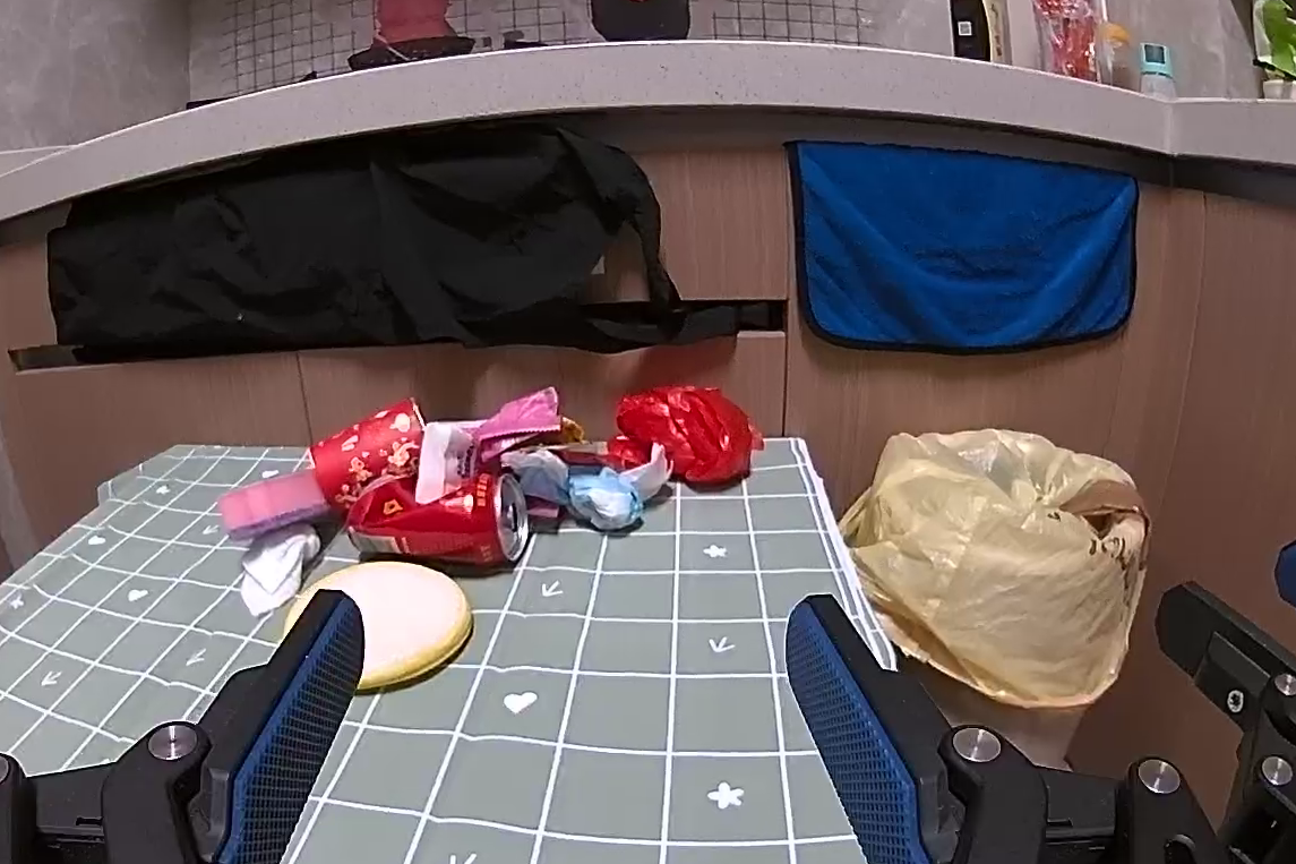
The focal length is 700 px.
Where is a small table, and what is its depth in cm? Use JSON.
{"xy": [572, 780], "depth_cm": 26.0}
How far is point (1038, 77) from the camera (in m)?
0.438
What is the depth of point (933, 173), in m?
0.492
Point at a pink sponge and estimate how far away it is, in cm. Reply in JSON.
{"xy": [269, 505], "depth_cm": 40.4}
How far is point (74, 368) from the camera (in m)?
0.644
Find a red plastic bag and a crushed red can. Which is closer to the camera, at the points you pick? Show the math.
Red plastic bag: at (689, 432), depth ≈ 49.9 cm
Crushed red can: at (447, 520), depth ≈ 40.3 cm
Comparison: 40.3 < 49.9
Closer to the camera: crushed red can
